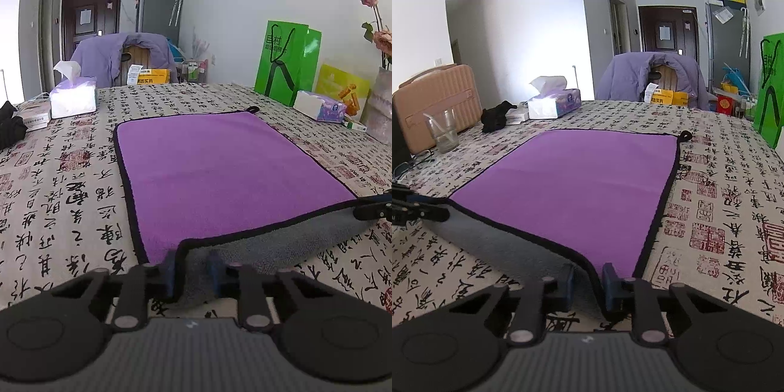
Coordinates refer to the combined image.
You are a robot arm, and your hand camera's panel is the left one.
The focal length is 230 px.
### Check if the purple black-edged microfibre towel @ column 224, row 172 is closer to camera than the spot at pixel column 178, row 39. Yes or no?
Yes

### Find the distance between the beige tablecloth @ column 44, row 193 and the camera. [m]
About 0.219 m

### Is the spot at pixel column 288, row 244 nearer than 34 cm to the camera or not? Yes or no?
Yes

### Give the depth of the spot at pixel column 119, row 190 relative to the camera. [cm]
About 23.7 cm

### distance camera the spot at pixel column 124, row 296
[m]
About 0.070 m

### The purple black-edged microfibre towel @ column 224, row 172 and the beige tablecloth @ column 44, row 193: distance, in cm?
About 22.1 cm

